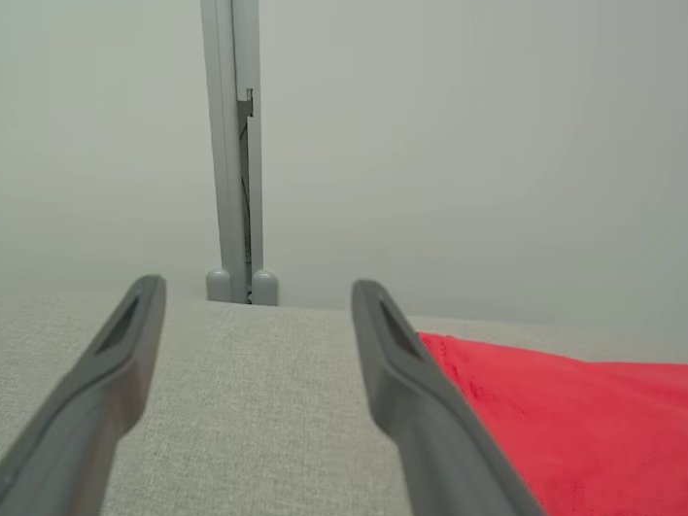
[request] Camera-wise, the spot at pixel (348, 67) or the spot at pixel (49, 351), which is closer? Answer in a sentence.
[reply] That would be the spot at pixel (49, 351).
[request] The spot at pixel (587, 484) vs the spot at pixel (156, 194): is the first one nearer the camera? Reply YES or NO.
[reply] YES.
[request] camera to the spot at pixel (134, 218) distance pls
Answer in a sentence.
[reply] It's 64.5 cm away.
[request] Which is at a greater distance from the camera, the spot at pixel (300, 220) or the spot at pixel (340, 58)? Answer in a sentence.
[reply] It's the spot at pixel (300, 220).
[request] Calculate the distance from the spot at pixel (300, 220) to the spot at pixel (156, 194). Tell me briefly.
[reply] Roughly 20.4 cm.
